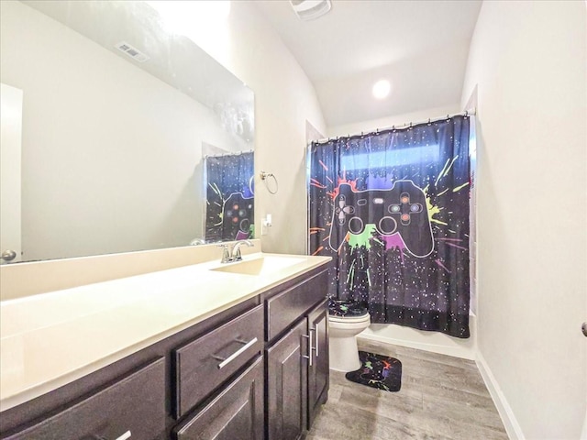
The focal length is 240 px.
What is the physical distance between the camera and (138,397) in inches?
17.8

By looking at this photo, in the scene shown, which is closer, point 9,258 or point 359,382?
point 9,258

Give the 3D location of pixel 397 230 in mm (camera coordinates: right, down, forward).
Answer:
(922, 93, 2164)

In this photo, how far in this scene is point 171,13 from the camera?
1.19 metres

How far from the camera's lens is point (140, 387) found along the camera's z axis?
454mm

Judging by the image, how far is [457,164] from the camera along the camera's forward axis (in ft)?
6.51

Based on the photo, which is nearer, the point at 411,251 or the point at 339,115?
the point at 411,251

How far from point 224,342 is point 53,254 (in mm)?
637

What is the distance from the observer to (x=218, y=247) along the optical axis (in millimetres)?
1394

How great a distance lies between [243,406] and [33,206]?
88cm

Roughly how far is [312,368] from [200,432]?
2.32 ft

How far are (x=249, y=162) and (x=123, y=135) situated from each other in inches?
29.9

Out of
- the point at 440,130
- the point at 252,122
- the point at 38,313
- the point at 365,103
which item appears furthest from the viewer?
the point at 365,103

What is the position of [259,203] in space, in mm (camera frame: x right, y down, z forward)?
(-244, -114, 1732)

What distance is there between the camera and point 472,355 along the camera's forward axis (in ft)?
6.44

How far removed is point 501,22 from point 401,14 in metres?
0.69

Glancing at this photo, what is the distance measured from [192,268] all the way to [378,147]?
189 cm

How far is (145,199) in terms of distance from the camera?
1.06m

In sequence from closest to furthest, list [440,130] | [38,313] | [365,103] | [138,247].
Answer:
1. [38,313]
2. [138,247]
3. [440,130]
4. [365,103]

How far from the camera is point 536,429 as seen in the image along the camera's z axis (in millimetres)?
1032

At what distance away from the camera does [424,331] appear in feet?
6.91

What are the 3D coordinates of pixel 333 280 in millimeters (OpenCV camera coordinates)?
(387, 592, 2371)

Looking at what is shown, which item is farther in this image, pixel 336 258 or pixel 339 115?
pixel 339 115
